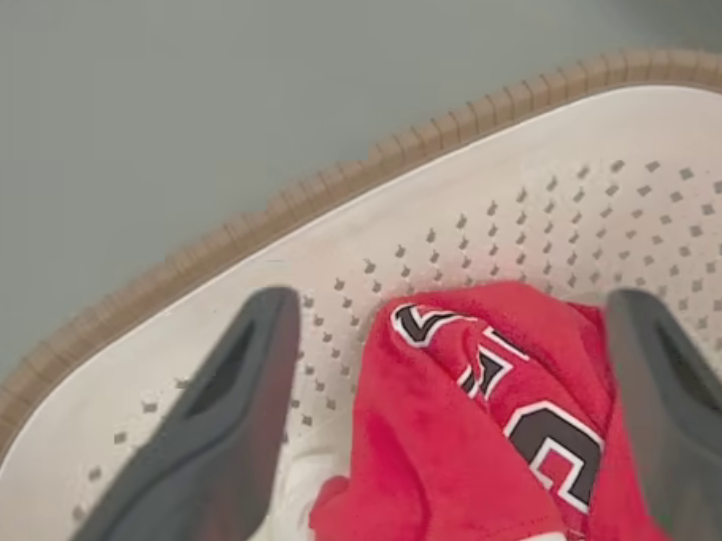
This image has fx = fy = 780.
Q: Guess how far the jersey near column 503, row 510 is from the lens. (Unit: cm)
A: 27.0
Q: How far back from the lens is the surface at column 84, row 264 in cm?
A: 47.1
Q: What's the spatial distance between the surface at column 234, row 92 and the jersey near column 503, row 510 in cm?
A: 31.5
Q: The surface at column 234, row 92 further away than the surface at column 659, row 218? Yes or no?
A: yes
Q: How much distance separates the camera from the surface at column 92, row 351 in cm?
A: 25.4
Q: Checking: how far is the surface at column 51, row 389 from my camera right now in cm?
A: 25.3
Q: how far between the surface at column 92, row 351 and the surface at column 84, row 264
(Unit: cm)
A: 23.2
